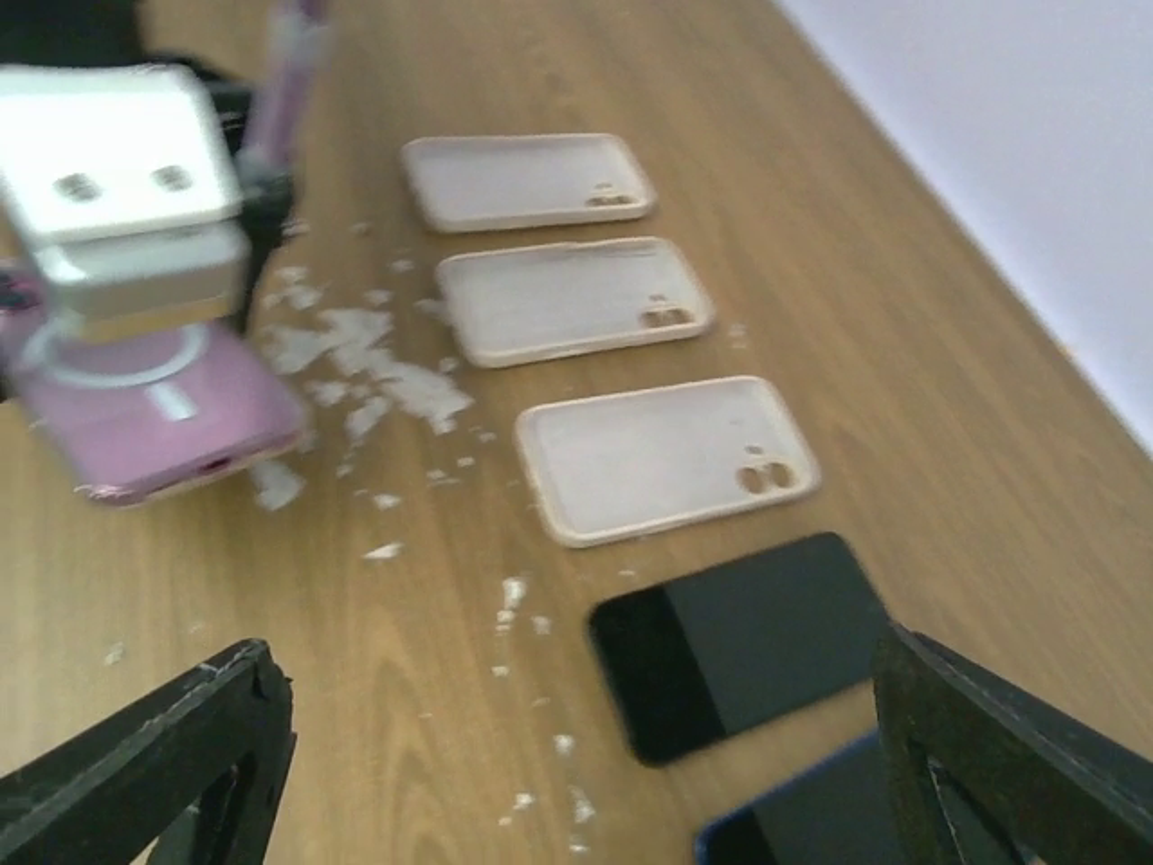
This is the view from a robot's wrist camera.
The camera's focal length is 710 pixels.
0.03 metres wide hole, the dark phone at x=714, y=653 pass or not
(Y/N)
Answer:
N
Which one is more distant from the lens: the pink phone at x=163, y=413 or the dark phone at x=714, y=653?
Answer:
the dark phone
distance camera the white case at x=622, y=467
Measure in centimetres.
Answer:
roughly 35.5 centimetres
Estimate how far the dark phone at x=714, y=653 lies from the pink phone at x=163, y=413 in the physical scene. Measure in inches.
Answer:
roughly 9.3 inches
